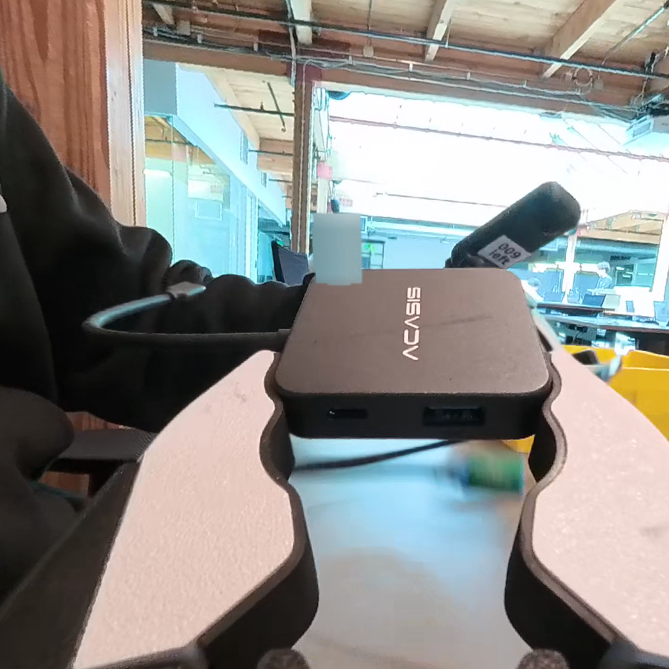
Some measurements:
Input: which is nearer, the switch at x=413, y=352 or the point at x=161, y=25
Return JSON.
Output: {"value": "switch at x=413, y=352"}
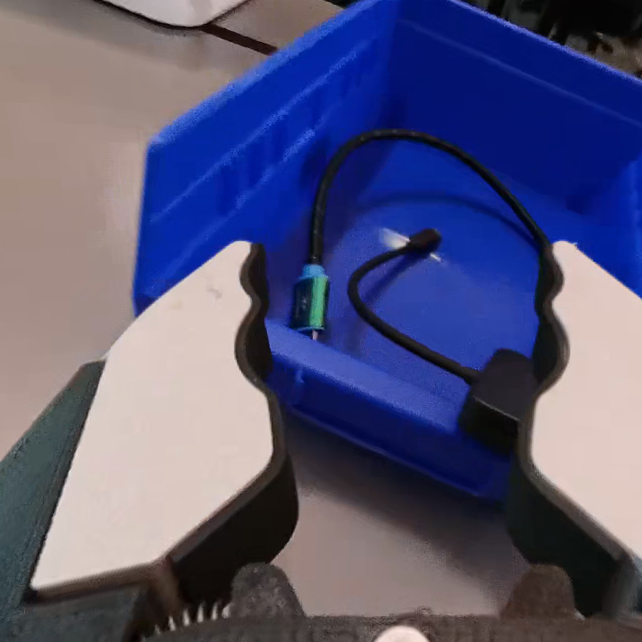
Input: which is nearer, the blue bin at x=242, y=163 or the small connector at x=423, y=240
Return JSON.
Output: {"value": "blue bin"}
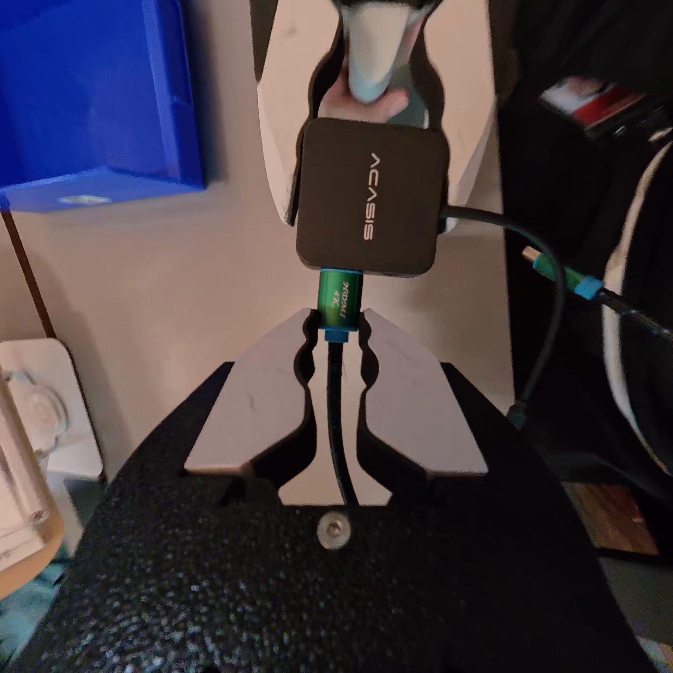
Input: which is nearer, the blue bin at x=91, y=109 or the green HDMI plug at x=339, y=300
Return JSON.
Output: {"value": "green HDMI plug"}
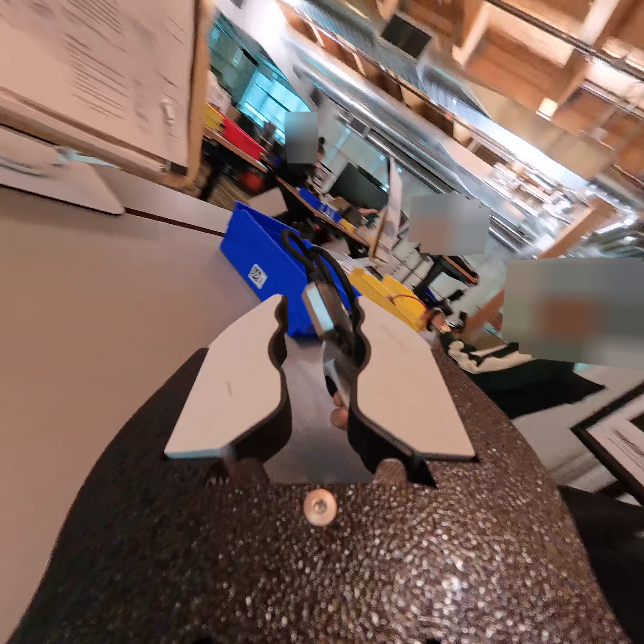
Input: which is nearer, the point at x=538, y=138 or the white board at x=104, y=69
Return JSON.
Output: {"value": "white board at x=104, y=69"}
